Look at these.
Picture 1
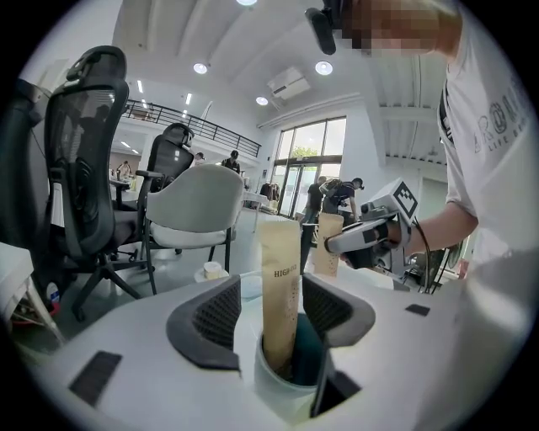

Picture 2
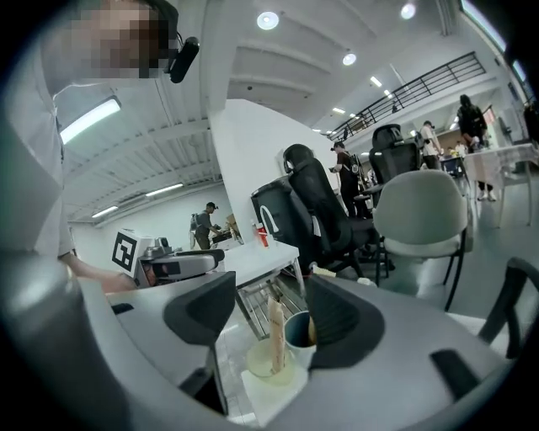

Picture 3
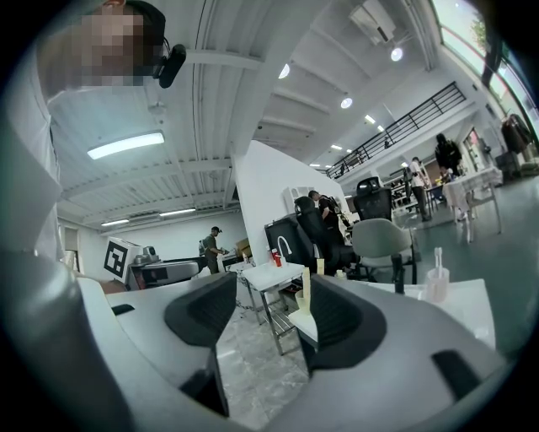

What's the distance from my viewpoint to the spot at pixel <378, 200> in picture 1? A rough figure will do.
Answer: I'd estimate 206 mm.
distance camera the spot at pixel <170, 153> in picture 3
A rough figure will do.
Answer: 1784 mm.
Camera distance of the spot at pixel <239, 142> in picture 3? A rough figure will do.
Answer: Approximately 1818 mm.
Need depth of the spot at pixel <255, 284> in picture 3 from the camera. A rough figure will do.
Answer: I'd say 979 mm.
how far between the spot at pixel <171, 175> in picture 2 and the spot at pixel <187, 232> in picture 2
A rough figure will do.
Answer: It comes to 1862 mm.
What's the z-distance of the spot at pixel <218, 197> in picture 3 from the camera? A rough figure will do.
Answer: Around 3961 mm.
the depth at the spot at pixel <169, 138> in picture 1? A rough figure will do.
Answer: Roughly 673 mm from the viewpoint.
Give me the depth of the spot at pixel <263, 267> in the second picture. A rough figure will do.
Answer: It's about 696 mm away.
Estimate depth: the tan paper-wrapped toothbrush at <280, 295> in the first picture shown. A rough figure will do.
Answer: The depth is 93 mm.
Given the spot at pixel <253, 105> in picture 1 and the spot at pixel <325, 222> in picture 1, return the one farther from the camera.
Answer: The spot at pixel <253, 105> in picture 1 is the more distant one.
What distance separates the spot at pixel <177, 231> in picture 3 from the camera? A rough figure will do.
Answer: 3963 mm from the camera.
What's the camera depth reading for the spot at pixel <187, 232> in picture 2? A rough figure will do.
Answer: It's roughly 3827 mm from the lens.
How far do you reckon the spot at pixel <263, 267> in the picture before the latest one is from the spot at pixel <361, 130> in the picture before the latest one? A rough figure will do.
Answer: I get 6214 mm.
